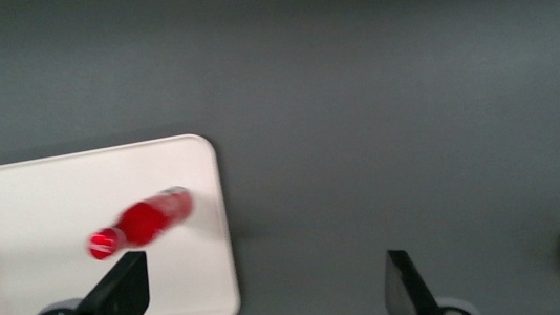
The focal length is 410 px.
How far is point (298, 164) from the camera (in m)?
0.542
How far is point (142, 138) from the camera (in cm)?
56.5
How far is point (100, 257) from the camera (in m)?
0.352
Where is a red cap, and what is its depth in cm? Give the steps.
Location: (105, 242)
Endpoints: (98, 232), (112, 253)
Apparent size = sqrt((112 - 98)^2 + (253 - 232)^2) = 25 px
Real size: about 2.2 cm
Depth = focal length * real size / apparent size = 410 * 2.2 / 25 = 36.1 cm
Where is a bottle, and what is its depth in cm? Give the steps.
Location: (149, 217)
Endpoints: (129, 207), (152, 241)
Apparent size = sqrt((152 - 129)^2 + (241 - 207)^2) = 41 px
Real size: about 4.1 cm
Depth = focal length * real size / apparent size = 410 * 4.1 / 41 = 41.0 cm
